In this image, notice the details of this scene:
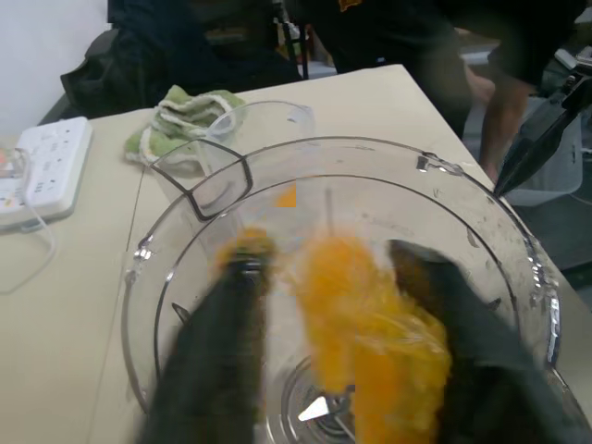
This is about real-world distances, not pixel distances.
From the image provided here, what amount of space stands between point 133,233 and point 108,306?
8.6 centimetres

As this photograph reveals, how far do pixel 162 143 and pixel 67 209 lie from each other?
0.459ft

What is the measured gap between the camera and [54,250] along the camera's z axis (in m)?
0.373

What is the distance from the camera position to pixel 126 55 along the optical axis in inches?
36.14

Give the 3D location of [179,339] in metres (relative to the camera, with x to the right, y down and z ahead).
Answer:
(-0.022, 0.022, 0.068)

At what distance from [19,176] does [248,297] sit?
1.565ft

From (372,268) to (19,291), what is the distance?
14.90 inches

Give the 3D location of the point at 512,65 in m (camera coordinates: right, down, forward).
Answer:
(0.499, -0.360, 0.818)

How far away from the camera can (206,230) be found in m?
0.154

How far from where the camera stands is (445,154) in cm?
41.8

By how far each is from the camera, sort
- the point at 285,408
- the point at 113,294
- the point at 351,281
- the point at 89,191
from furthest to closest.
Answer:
the point at 89,191 > the point at 113,294 > the point at 285,408 > the point at 351,281

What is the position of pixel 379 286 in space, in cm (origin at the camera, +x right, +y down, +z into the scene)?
(2.1, 1.6, 9.0)

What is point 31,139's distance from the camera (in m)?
0.486

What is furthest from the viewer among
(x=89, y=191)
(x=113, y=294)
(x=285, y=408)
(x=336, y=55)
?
(x=336, y=55)

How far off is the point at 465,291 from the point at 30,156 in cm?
53.7

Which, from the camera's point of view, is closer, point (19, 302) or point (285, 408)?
point (285, 408)

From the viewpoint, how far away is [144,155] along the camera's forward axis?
1.500ft

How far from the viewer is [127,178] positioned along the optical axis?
0.444 m

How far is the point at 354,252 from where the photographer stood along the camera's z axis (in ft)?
0.331

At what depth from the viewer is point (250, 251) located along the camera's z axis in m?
0.091

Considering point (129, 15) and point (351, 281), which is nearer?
point (351, 281)

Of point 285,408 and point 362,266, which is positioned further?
point 285,408

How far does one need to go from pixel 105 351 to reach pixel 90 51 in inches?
31.72
